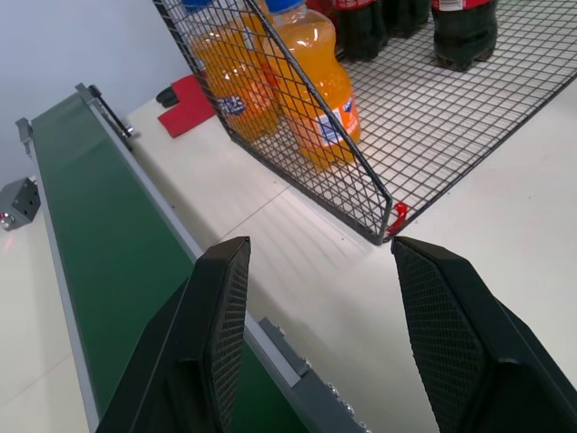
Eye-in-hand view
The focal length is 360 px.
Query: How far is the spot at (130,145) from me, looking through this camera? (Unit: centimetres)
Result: Somewhere near 52.6 centimetres.
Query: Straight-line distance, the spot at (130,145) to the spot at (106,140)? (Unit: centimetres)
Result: Estimated: 13.3 centimetres.
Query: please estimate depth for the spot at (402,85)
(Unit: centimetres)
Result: It's 39.7 centimetres away.
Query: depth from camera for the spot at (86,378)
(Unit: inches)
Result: Estimated at 7.3 inches.
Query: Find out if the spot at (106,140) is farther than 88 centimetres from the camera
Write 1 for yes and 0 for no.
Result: 0
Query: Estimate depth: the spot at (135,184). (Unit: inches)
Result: Maybe 12.1 inches.
